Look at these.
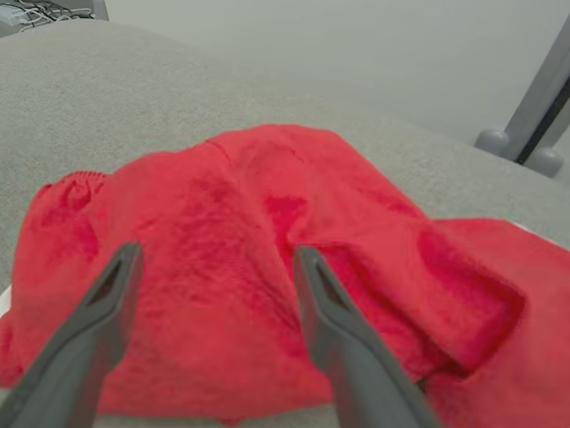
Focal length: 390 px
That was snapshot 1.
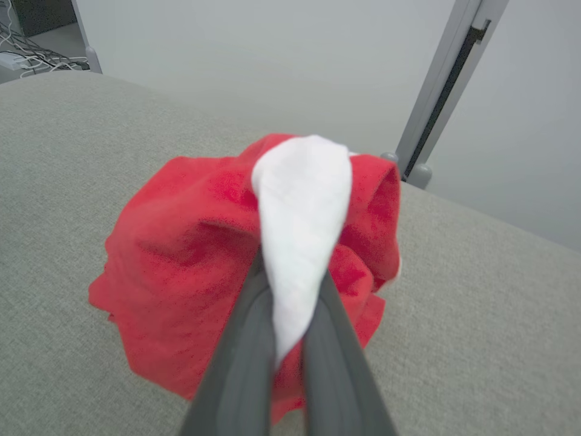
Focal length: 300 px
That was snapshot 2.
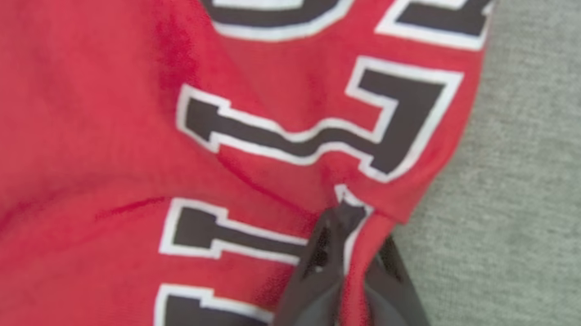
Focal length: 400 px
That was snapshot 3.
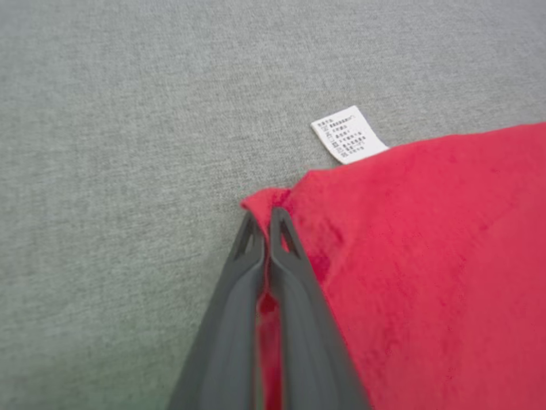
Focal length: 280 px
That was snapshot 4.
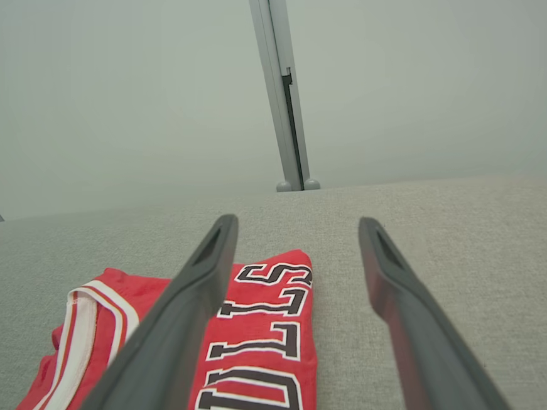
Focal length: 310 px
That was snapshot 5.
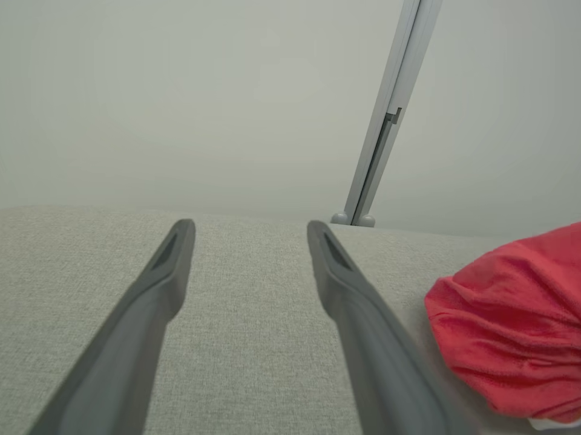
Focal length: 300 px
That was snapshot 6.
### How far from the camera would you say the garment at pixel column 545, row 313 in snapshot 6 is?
Estimated at 7.7 in.

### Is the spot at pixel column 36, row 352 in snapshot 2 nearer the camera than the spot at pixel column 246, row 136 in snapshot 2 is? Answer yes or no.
Yes

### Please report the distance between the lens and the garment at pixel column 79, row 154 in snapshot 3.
Depth: 4.2 in.

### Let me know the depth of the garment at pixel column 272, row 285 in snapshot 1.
It's about 5.7 in away.

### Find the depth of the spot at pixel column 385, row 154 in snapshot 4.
The camera is 5.1 in from the spot at pixel column 385, row 154 in snapshot 4.

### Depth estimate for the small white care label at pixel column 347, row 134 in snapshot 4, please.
About 5.1 in from the camera.

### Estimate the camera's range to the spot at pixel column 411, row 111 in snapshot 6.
About 25.3 in from the camera.

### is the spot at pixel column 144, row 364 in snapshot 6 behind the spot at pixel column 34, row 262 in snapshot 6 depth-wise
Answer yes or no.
No

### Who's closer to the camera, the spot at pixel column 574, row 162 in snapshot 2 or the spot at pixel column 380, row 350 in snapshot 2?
That would be the spot at pixel column 380, row 350 in snapshot 2.

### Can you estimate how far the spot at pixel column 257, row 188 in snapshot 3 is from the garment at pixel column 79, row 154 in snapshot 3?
About 1.8 in apart.

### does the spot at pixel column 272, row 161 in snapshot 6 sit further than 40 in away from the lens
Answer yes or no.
No

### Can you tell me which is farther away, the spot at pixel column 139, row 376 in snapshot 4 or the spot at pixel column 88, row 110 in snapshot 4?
Looks like the spot at pixel column 88, row 110 in snapshot 4.

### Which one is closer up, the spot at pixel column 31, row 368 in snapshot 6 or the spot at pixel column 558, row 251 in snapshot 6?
The spot at pixel column 31, row 368 in snapshot 6 is closest.

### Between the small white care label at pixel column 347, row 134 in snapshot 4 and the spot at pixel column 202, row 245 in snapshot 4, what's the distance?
Around 3.2 in.

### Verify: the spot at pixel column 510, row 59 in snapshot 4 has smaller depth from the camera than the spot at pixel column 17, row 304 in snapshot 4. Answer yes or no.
No

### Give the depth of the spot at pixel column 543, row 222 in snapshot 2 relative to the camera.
Roughly 21.0 in from the viewpoint.

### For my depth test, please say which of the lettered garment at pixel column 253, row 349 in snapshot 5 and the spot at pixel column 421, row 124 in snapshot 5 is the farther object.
The spot at pixel column 421, row 124 in snapshot 5 is more distant.

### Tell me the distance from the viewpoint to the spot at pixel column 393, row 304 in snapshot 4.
Around 4.2 in.

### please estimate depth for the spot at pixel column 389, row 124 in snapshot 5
25.0 in from the camera.

